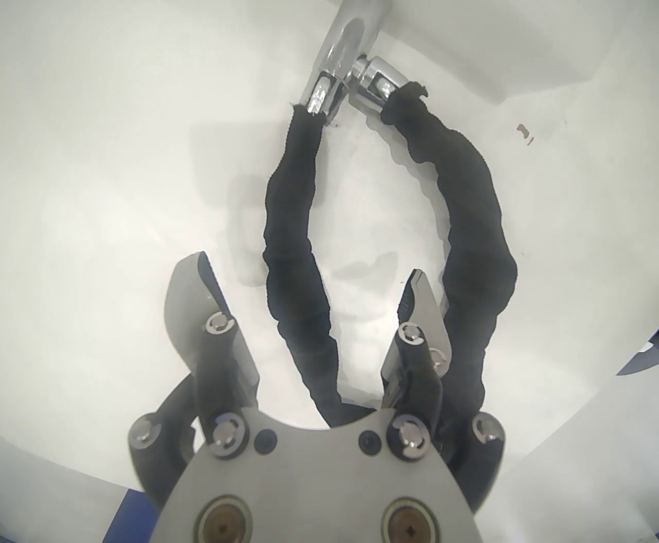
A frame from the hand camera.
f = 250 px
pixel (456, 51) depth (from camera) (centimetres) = 10.4
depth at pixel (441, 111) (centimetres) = 11.6
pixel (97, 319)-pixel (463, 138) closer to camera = pixel (463, 138)
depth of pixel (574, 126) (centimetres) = 11.5
